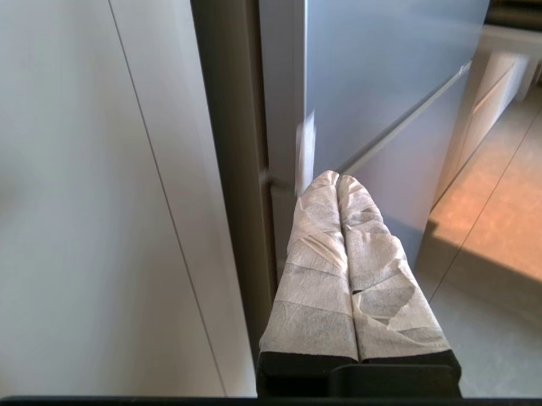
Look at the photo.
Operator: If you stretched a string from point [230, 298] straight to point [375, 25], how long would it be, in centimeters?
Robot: 37.5
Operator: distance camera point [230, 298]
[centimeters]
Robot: 50.9
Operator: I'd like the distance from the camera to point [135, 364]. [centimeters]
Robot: 41.6
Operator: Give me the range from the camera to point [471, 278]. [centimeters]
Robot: 126.1
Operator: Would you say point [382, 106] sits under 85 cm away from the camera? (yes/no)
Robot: yes
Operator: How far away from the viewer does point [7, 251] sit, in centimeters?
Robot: 26.6
